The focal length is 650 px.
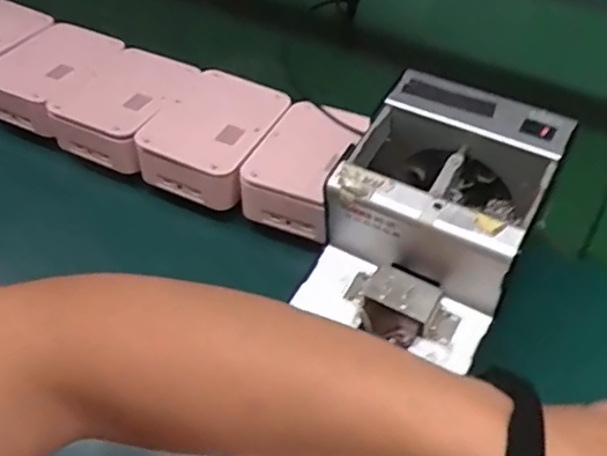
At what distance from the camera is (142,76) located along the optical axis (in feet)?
2.042

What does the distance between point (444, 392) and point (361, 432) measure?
1.76 inches

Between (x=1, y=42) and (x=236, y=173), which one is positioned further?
(x=1, y=42)

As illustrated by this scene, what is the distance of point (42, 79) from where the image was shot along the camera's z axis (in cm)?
61.7

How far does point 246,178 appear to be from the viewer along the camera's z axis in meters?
0.522

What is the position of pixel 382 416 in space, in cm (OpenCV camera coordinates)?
(3.6, 8.5, 29.3)

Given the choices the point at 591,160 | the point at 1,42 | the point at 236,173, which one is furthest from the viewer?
the point at 1,42

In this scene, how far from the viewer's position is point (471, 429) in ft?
0.981

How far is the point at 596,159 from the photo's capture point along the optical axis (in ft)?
2.010

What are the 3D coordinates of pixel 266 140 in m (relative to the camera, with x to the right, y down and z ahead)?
(-0.032, -0.076, 0.566)

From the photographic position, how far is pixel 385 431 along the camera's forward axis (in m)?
0.296

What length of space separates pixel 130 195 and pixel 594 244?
16.79 inches

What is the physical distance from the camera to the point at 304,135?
0.579 metres

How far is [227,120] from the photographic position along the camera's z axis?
1.871 feet

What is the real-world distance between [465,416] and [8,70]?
21.35 inches

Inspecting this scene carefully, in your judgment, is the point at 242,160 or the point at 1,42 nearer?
the point at 242,160

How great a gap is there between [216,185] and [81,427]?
292 millimetres

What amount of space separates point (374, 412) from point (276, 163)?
0.303 meters

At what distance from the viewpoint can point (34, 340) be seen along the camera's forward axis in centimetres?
28.0

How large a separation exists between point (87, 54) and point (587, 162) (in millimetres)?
498

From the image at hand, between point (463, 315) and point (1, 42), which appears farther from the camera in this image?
point (1, 42)

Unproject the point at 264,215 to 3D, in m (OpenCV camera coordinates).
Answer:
(-0.033, -0.010, 0.543)

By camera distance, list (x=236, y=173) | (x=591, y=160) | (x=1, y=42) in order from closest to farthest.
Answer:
(x=236, y=173) < (x=591, y=160) < (x=1, y=42)
